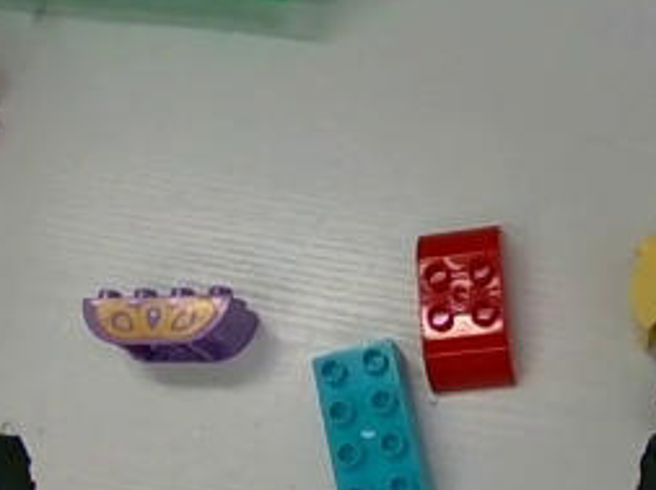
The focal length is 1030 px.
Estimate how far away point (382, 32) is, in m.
0.437
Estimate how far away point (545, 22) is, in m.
0.418
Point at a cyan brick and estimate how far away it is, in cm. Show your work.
Location: (374, 431)
Edges: (329, 445), (418, 425)
Span in pixels = √((418 - 329)² + (445 - 425)²) = 91 px
Real span ≈ 3.3 cm
Distance from the camera = focal length × real span / span in pixels = 1030 × 3.3 / 91 = 37.4 cm
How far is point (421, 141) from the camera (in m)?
0.417
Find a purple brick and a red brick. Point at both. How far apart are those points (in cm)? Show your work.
Purple brick: pixel (172, 325), depth ≈ 38.8 cm
Red brick: pixel (465, 307), depth ≈ 37.3 cm
Offset in the image plane ≈ 10.9 cm
Depth offset = 38.8 - 37.3 = 1.5 cm
Distance = √(offset in the image plane² + depth offset²) = √(10.9² + 1.5²) = 11.0 cm
